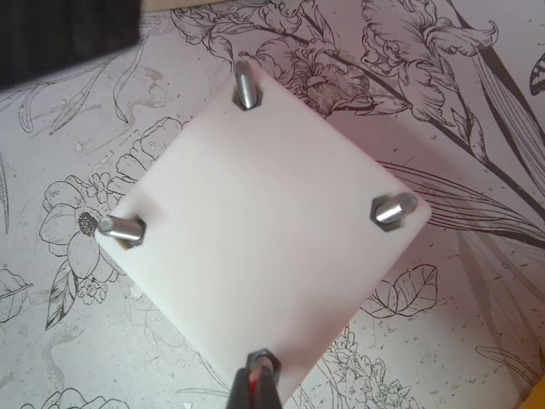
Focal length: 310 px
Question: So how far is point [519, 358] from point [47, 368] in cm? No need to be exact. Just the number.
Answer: 34

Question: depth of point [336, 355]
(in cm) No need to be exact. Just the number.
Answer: 23

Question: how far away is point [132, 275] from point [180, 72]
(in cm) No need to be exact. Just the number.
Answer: 19

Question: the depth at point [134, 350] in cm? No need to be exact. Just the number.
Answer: 23

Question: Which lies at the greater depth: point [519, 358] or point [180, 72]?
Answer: point [180, 72]

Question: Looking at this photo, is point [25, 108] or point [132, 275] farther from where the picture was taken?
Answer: point [25, 108]

